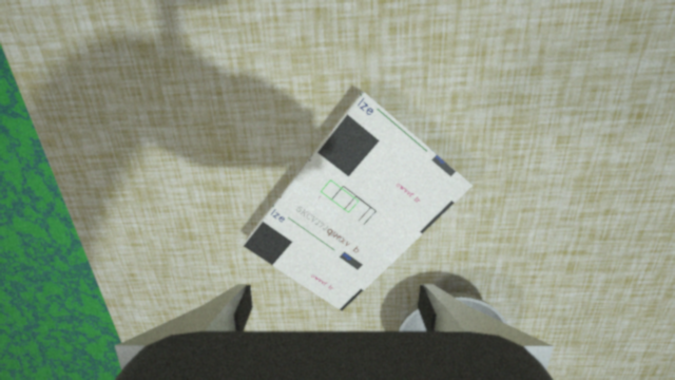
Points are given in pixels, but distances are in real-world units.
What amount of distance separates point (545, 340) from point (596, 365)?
0.07m

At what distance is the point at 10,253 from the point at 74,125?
5.134 ft

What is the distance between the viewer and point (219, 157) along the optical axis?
0.27m

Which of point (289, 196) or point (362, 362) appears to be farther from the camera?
point (289, 196)

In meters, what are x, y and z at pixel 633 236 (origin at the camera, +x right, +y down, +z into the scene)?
(0.279, 0.044, 0.285)

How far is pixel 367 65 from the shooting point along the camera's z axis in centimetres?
23.9

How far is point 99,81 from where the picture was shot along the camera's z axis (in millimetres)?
250

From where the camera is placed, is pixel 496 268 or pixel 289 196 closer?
pixel 289 196

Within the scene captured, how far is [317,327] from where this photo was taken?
1.108ft

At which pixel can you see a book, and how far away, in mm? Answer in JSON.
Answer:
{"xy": [355, 205], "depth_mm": 257}

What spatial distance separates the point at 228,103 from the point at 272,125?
0.04 metres

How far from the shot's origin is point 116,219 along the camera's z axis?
11.67 inches

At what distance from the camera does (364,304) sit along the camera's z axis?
1.063 ft

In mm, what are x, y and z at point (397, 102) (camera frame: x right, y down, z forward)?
(49, -72, 248)

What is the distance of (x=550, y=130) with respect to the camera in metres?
0.25

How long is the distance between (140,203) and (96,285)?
140.3 centimetres

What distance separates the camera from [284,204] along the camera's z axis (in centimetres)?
25.9
